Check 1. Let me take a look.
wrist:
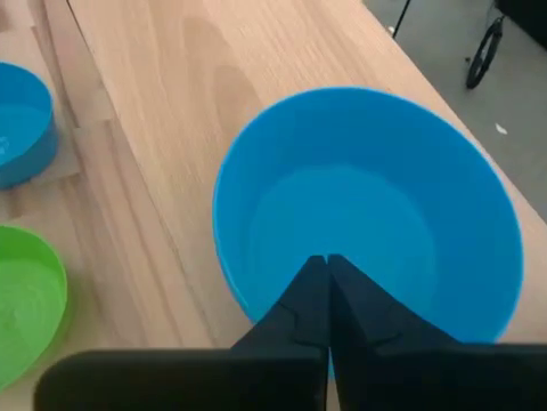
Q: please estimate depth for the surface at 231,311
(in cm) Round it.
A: Approximately 16 cm
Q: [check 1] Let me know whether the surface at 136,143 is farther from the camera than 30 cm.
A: No
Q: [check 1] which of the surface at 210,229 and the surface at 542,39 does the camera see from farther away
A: The surface at 542,39
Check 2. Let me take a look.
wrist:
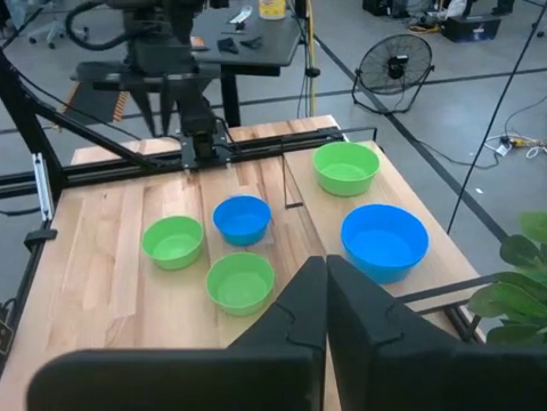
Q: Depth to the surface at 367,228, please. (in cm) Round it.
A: Approximately 56 cm
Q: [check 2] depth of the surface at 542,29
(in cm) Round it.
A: Approximately 421 cm
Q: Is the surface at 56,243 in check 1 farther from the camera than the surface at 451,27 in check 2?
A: No
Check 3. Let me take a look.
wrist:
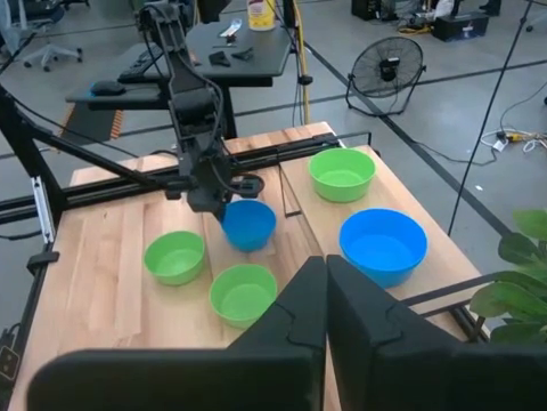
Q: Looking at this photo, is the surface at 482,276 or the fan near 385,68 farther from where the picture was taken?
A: The fan near 385,68
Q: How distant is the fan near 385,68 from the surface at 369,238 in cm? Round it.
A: Approximately 261 cm
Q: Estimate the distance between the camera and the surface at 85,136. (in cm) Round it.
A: Approximately 298 cm
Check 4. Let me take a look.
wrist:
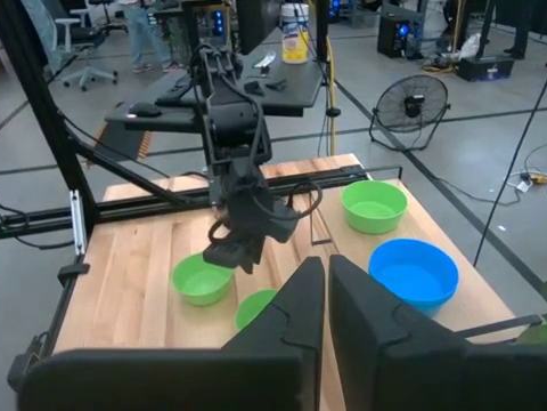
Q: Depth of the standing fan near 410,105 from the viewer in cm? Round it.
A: Approximately 277 cm
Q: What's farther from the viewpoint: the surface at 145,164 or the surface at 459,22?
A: The surface at 459,22
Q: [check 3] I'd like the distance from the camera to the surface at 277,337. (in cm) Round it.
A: Approximately 6 cm
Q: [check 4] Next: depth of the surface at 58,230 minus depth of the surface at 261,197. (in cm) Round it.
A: Approximately 54 cm
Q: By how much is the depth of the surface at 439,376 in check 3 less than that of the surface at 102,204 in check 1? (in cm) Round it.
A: 30 cm
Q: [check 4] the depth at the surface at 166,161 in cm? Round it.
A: Approximately 296 cm
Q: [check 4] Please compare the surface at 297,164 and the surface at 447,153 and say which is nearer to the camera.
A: The surface at 297,164
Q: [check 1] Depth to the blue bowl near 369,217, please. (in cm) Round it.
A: Approximately 18 cm
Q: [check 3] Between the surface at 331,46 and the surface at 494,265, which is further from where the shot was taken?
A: The surface at 331,46
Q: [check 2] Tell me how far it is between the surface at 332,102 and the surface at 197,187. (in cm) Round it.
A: Approximately 240 cm
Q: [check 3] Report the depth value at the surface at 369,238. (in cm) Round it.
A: Approximately 55 cm
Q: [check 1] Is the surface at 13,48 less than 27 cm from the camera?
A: No
